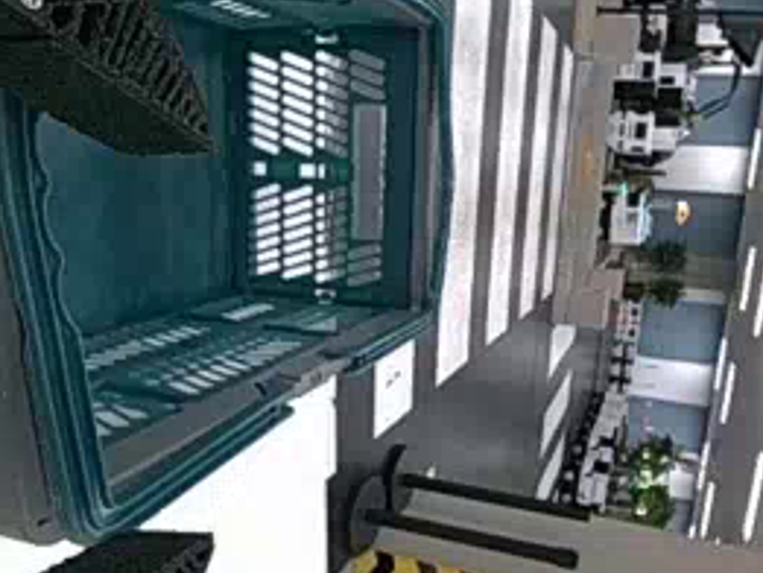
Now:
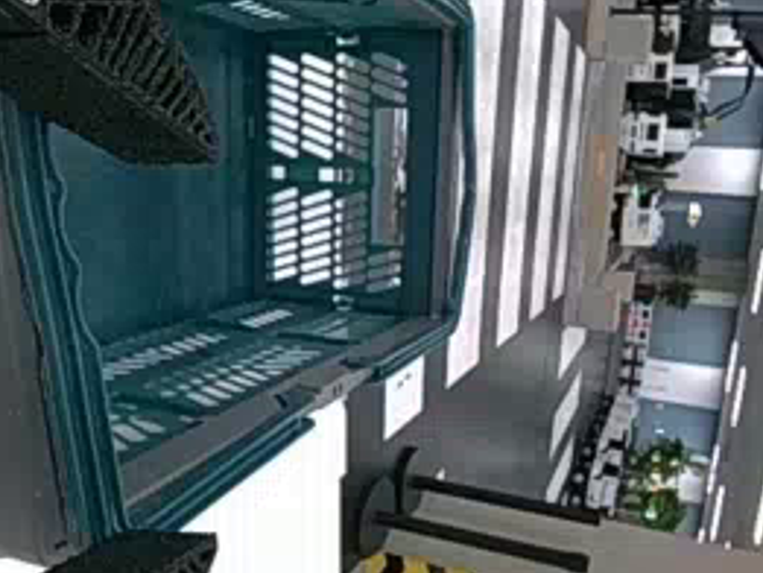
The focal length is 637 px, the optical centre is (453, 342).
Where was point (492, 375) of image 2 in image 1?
[481, 374]
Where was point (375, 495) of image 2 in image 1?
[364, 494]
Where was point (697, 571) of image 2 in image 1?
[686, 566]
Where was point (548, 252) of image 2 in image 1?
[537, 251]
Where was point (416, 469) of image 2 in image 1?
[406, 467]
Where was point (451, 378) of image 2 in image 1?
[441, 377]
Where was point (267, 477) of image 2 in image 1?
[252, 471]
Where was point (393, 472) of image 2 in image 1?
[382, 471]
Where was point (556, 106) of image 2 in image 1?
[544, 105]
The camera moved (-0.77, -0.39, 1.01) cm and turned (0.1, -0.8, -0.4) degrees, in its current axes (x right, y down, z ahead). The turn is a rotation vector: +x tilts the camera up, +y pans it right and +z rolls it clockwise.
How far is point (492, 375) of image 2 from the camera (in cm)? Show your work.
Same point in image 1: (481, 374)
Lens distortion: small
Corrected for the turn = (481, 374) rotated by (-0.1, 0.8, 0.4) degrees = (490, 375)
Parallax in x = 490 − 492 = -2 px, too small to triangulate
Depth ≈ 388.9 cm
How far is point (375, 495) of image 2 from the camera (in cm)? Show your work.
Same point in image 1: (364, 494)
Lens distortion: small
Corrected for the turn = (364, 494) rotated by (-0.1, 0.8, 0.4) degrees = (372, 494)
Parallax in x = 372 − 375 = -3 px, too small to triangulate
Depth ≈ 249.3 cm
